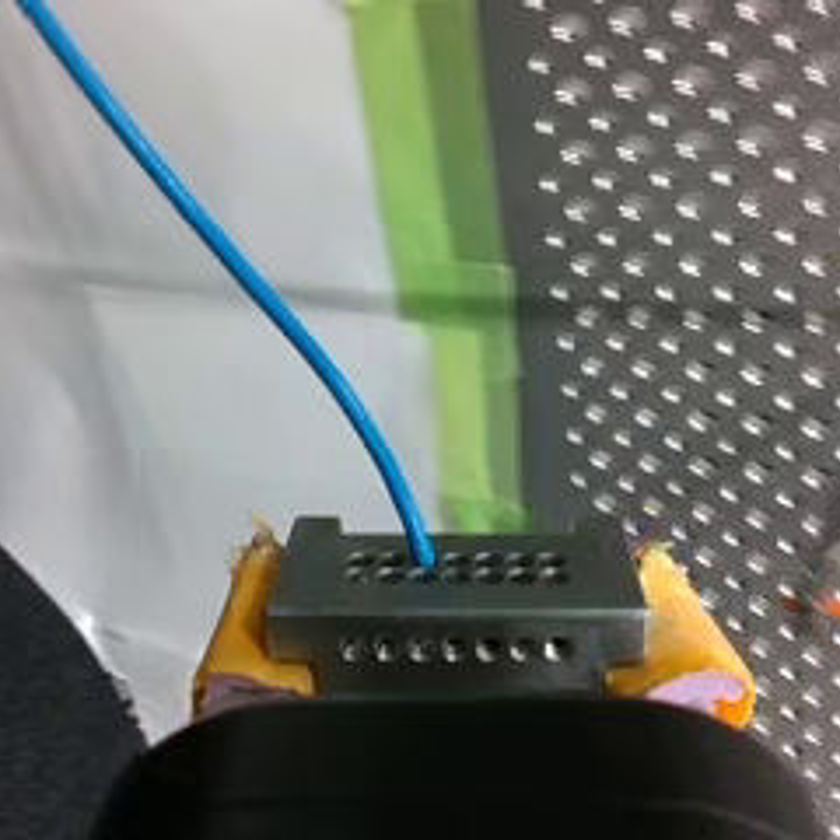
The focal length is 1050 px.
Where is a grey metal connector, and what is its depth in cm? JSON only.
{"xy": [456, 586], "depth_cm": 11.7}
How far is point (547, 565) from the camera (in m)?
0.122
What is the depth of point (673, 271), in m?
0.366
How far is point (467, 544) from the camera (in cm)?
12.5
